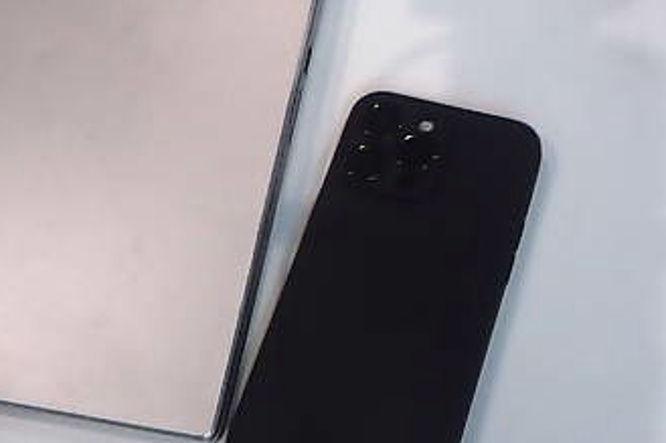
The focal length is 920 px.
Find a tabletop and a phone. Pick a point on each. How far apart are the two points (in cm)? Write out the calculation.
Tabletop: at (620, 278), depth ~ 34.3 cm
Phone: at (387, 308), depth ~ 33.9 cm
Difference in the image plane ~ 8.7 cm
Depth difference = 34.3 - 33.9 = 0.4 cm
Distance = sqrt(difference in the image plane**2 + depth difference**2) = sqrt(8.7**2 + 0.4**2) = 8.7 cm
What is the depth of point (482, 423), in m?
0.33
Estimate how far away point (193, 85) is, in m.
0.39
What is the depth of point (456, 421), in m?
0.32
